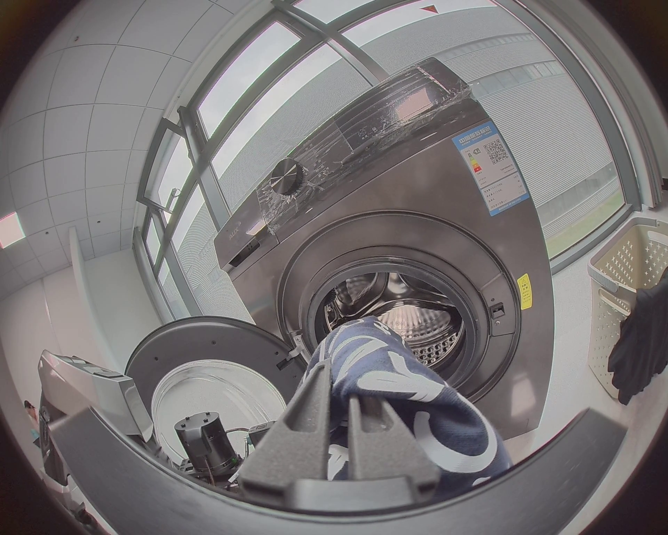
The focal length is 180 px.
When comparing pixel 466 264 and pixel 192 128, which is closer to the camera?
pixel 466 264

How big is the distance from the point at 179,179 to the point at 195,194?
1.185 feet

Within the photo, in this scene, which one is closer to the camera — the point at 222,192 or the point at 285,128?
the point at 285,128

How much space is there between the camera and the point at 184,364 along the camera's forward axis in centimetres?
26.3

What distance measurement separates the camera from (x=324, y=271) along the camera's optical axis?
31.3 centimetres

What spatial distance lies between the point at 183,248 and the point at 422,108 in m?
2.775

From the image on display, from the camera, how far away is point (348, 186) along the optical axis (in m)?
0.242

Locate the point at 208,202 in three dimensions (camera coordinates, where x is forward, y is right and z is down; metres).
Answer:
(1.297, -1.085, -0.549)

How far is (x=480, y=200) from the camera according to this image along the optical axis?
0.182m

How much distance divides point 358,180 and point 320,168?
61mm

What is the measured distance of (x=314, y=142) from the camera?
0.244 metres

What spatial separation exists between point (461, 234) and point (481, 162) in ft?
0.321

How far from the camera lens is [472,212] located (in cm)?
19.1

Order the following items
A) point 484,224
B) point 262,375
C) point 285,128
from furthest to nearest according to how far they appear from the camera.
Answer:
point 285,128, point 262,375, point 484,224

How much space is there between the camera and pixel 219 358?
29.6cm

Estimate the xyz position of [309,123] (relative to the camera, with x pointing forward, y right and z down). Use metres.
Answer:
(0.995, -0.169, -0.951)

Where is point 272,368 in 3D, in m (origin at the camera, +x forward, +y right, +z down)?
(0.337, -0.131, 0.213)

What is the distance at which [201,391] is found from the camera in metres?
0.254

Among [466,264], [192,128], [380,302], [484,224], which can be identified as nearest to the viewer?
[484,224]

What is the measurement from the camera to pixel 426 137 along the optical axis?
0.601ft

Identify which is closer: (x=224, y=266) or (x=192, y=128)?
(x=224, y=266)

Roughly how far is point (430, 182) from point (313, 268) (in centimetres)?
22.9

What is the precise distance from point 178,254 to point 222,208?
58.59 inches
